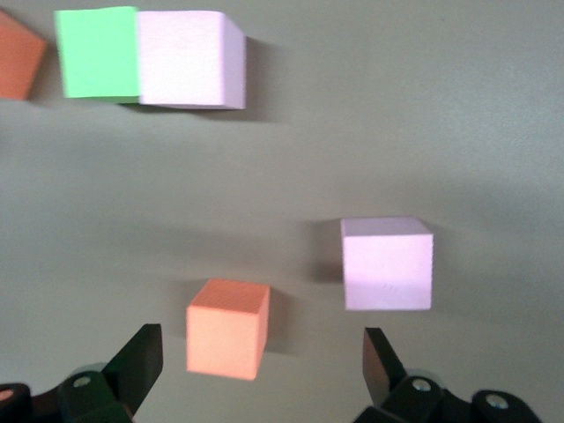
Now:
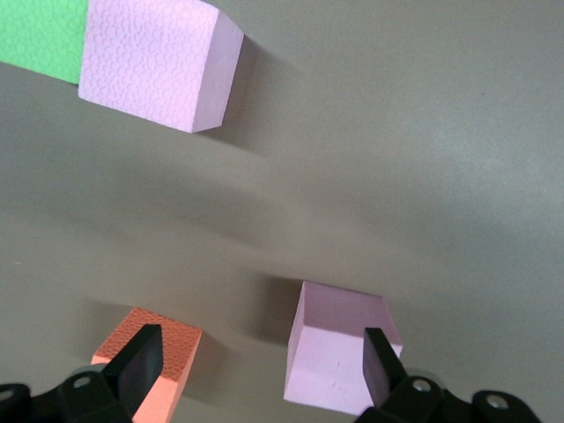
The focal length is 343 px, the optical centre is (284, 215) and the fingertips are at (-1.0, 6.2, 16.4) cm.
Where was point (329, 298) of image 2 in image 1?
[365, 222]
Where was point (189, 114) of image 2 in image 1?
[217, 91]
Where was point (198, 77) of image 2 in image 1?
[218, 63]
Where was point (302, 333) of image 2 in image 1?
[347, 243]
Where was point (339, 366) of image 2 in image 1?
[385, 267]
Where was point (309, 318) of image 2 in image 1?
[350, 233]
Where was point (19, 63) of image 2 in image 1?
[96, 94]
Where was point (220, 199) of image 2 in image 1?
[259, 168]
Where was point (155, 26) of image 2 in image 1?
[182, 38]
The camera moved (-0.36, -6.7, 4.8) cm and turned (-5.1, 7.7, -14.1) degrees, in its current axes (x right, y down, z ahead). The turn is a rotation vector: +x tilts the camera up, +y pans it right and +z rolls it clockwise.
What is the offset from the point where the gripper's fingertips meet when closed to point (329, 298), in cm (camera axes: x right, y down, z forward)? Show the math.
Match in image 1: (365, 222)
Lens distortion: small
Corrected for the turn = (365, 222) rotated by (5.1, -7.7, 14.1) degrees = (318, 205)
Disparity in y = 205 - 298 = -93 px
Pixels from centre = 205 - 215 = -10 px
Depth = (focal length * move down - pixels from centre * move ahead) / disparity = (343 * (-6.7) - (-10) * 4.8) / (-93) = (-2298.1 - (-48)) / (-93) = -2250.1 / (-93) = 24.2 cm
Right of the camera = (x - centre x) * depth / focal length = (329 - 284) * 24.2 / 343 = 3.2 cm
Down from the camera = (y - centre y) * depth / focal length = (298 - 215) * 24.2 / 343 = 5.9 cm
Offset = (right, down, depth) - fingertips = (3.2, 5.9, 24.2) - (-1.0, 6.2, 16.4) = (4.2, -0.3, 7.8) cm
Between the fingers? no
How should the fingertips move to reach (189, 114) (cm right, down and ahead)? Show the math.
Match in image 1: (217, 91)
Lens distortion: small
Corrected for the turn = (217, 91) rotated by (5.1, -7.7, 14.1) degrees = (203, 31)
Disparity in y = 31 - 114 = -83 px
Pixels from centre = 31 - 215 = -184 px
Depth = (focal length * move down - pixels from centre * move ahead) / disparity = (343 * (-6.7) - (-184) * 4.8) / (-83) = (-2298.1 - (-883.2)) / (-83) = -1414.9 / (-83) = 17.0 cm
Right of the camera = (x - centre x) * depth / focal length = (189 - 284) * 17.0 / 343 = -4.7 cm
Down from the camera = (y - centre y) * depth / focal length = (114 - 215) * 17.0 / 343 = -5.0 cm
Offset = (right, down, depth) - fingertips = (-4.7, -5.0, 17.0) - (-1.0, 6.2, 16.4) = (-3.7, -11.2, 0.6) cm
Between the fingers? no
